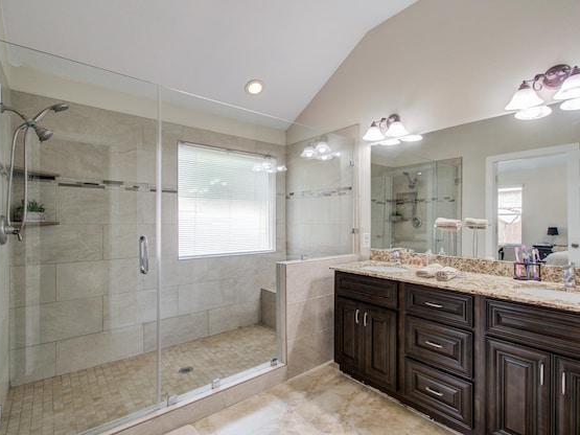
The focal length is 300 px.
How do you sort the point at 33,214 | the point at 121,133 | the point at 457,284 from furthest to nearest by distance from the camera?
the point at 121,133 → the point at 33,214 → the point at 457,284

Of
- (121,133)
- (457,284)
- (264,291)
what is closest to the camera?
(457,284)

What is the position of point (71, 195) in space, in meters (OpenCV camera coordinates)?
(-1.66, -0.17, 2.37)

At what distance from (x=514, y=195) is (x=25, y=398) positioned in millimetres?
3434

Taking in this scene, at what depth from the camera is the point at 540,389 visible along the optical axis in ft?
4.43

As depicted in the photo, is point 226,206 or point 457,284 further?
point 226,206

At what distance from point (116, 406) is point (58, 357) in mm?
685

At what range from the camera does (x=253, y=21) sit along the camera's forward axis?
2471mm

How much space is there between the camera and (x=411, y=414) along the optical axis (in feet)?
6.18

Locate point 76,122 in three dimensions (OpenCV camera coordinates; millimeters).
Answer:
(-1618, -720, 2365)

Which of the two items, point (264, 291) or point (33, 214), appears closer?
point (33, 214)

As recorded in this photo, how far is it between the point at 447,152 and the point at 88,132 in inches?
111

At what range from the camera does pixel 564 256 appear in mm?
1730

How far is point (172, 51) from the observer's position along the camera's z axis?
2.52 meters

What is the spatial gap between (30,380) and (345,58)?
3683mm

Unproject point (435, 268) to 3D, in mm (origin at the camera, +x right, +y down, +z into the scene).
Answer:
(1012, 352, 2035)

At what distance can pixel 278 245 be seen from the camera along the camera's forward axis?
3.13 metres

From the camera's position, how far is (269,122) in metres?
3.12

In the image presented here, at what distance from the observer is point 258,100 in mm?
3215

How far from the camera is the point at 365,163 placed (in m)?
2.88

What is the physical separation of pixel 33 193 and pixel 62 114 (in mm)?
612

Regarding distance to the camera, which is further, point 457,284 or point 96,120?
point 96,120

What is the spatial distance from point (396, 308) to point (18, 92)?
2.78 m
